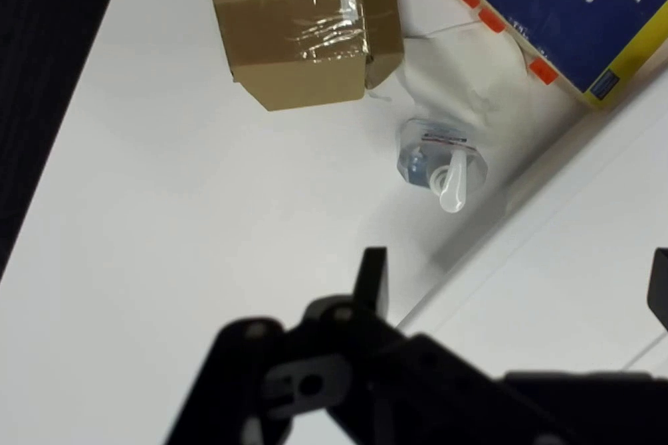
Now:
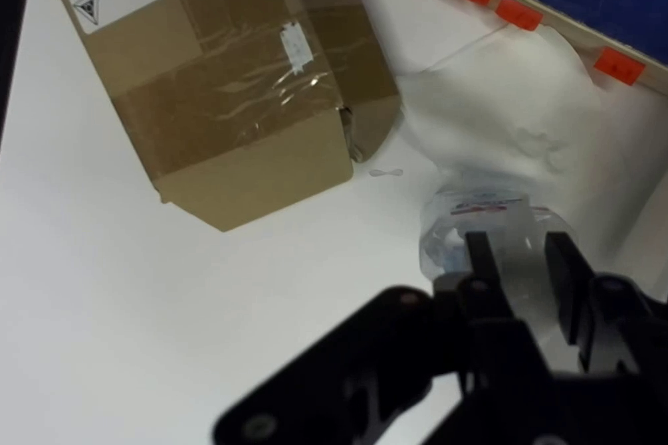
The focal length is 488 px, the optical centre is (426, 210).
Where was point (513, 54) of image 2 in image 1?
[482, 41]
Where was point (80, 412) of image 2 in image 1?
[129, 207]
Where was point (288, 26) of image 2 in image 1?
out of view
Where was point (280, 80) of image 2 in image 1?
[334, 27]
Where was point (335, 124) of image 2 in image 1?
[361, 64]
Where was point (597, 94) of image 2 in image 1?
[527, 82]
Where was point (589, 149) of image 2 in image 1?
[513, 116]
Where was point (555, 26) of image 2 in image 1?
[512, 35]
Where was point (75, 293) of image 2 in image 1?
[143, 125]
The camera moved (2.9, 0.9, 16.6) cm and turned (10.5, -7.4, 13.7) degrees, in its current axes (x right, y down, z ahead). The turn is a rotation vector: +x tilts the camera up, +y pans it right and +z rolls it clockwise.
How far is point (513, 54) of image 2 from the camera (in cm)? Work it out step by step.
In image 1: (482, 41)
Lens distortion: small
Without the rotation = (482, 41) rotated by (-10.5, 7.4, -13.7) degrees = (512, 118)
Shift in y = 118 - 54 = 64 px
Pixels from centre = 118 - 210 = -92 px
Depth = (focal length * move down - pixels from centre * move ahead) / shift = (488 * 0.9 - (-92) * 16.6) / 64 = (439.2 - (-1527.2)) / 64 = 1966.4 / 64 = 30.7 cm
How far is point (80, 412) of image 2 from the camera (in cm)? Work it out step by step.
In image 1: (129, 207)
Lens distortion: small
Without the rotation = (129, 207) rotated by (-10.5, 7.4, -13.7) degrees = (220, 355)
Shift in x = 220 - 80 = 140 px
Pixels from centre = 220 - 426 = -206 px
Depth = (focal length * move right - pixels from centre * move ahead) / shift = (488 * 2.9 - (-206) * 16.6) / 140 = (1415.2 - (-3419.6)) / 140 = 4834.8 / 140 = 34.5 cm
